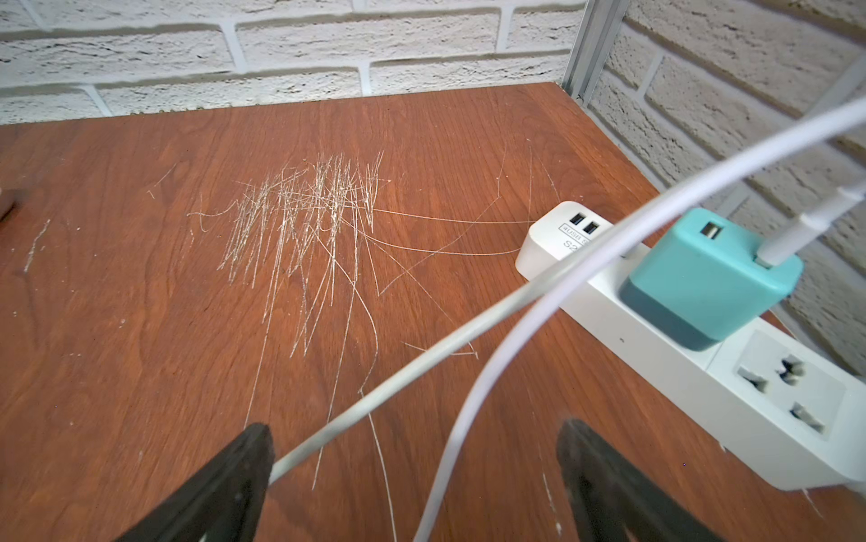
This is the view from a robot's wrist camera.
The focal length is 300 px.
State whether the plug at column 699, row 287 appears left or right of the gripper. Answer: Right.
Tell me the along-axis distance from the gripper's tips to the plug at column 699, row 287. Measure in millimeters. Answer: 54 millimetres.
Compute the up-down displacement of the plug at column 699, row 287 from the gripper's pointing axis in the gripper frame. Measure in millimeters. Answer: 21 millimetres up.
